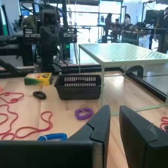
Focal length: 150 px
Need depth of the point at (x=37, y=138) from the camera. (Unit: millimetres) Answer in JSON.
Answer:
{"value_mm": 342}
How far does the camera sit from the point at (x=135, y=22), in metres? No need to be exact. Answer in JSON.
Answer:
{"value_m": 3.91}
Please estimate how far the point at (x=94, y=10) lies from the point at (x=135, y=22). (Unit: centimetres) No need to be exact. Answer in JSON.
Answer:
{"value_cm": 112}
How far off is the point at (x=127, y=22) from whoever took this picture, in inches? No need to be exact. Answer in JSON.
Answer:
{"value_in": 154}
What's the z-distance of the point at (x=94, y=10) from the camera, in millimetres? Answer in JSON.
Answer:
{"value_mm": 3729}
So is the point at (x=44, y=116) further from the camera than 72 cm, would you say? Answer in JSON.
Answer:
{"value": false}
